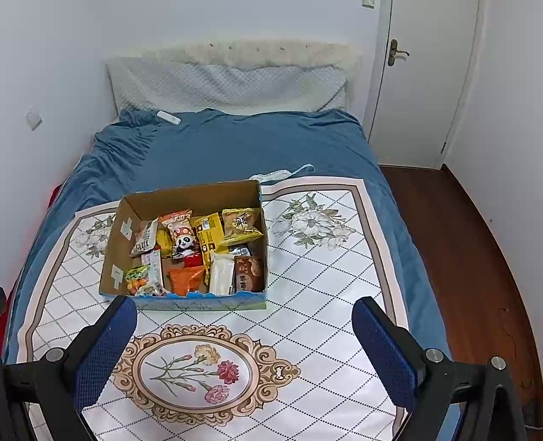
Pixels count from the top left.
Q1. Kindly provide the distance between the flowered mat @ 310,318 and the orange pack @ 185,278. In centimetres, please. Format: JSON
A1. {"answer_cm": 24.7}

Q2. Kindly provide the distance between the panda pack @ 183,243 and the cardboard box @ 117,241. In centimetres, please. Format: JSON
A2. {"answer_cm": 15.1}

Q3. Kindly provide the distance between the yellow bag @ 241,226 and the spot at 460,143. In centimetres, please. Format: JSON
A3. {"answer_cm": 205.8}

Q4. Kindly provide the distance between the white pack @ 222,275 and the white door @ 426,48. In centimetres, please. Format: JSON
A4. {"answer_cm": 179.6}

Q5. Kindly provide the distance between the blue bedsheet @ 228,146 and the spot at 131,17. In centimetres, please. Format: JSON
A5. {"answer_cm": 100.0}

